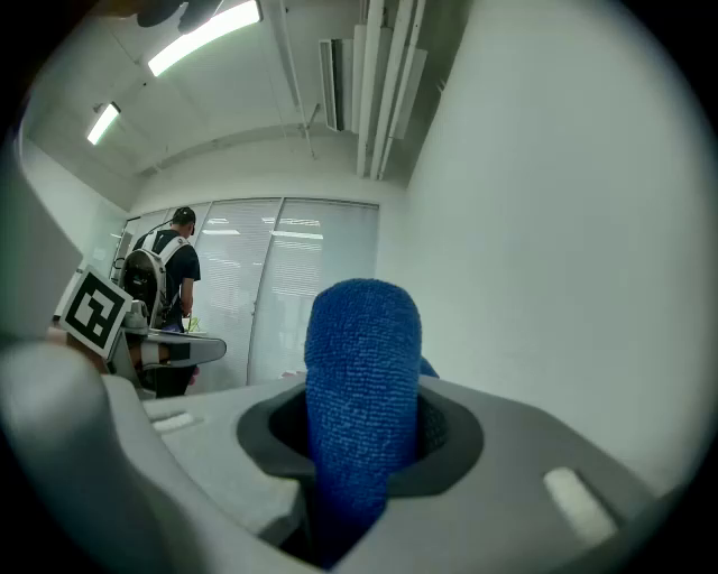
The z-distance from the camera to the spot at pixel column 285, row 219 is 5.4 ft.
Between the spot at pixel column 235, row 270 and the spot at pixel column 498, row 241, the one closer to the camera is the spot at pixel column 498, row 241.
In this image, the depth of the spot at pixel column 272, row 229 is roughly 5.3 ft.
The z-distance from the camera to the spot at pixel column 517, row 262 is 1.2 ft.
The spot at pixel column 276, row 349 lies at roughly 4.6 ft from the camera.
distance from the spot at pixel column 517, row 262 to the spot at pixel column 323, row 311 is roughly 1.8 ft
